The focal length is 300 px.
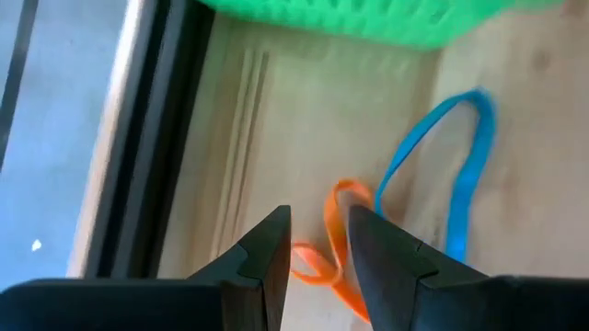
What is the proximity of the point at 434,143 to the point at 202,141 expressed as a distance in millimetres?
91

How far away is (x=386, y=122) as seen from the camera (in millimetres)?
111

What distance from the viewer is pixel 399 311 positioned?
67 mm

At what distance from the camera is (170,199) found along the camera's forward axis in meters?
0.124

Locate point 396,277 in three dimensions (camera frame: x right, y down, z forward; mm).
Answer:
(23, 25, 69)

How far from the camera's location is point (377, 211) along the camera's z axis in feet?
0.360

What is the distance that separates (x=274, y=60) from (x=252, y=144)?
0.035 m

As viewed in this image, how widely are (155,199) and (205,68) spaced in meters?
0.057

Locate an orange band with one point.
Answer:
[336,216]

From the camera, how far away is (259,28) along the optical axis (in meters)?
0.121

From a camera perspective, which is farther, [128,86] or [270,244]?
[128,86]

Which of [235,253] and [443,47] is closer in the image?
[235,253]

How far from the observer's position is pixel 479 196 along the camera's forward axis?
0.105 m

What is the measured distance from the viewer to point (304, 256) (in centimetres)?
11.3

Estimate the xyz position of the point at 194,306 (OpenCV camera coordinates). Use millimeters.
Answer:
(-12, 17, 35)

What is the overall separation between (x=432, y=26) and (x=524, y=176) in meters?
0.060

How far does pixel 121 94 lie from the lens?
11.0cm

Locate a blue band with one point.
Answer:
[467, 178]

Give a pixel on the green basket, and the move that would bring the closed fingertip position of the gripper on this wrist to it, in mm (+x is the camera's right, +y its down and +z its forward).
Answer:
(369, 18), offset (13, -67, -14)
